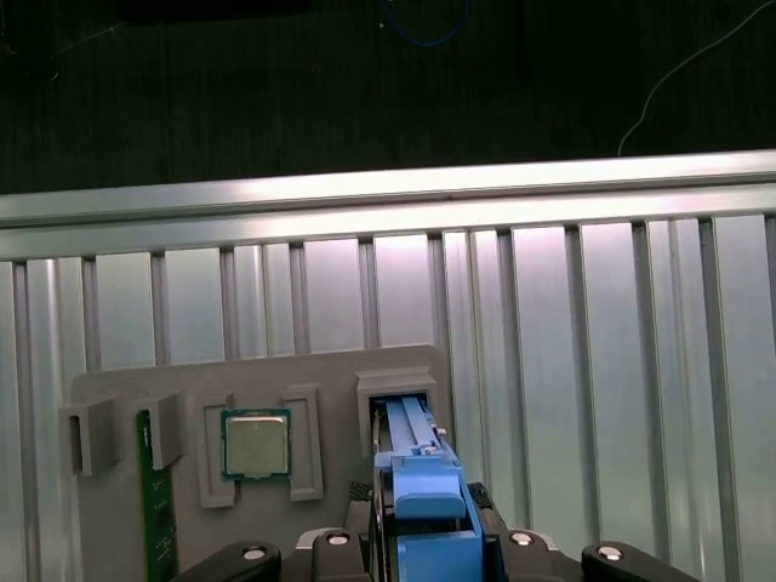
true width of the processor chip (centimeters):
3.4
the processor chip depth (from camera) (centimeters):
24.8
the green memory stick z-depth (centimeters):
24.3
Euclidean distance the processor chip at [255, 435] to the green memory stick at [160, 532] (centimeters):
6.8
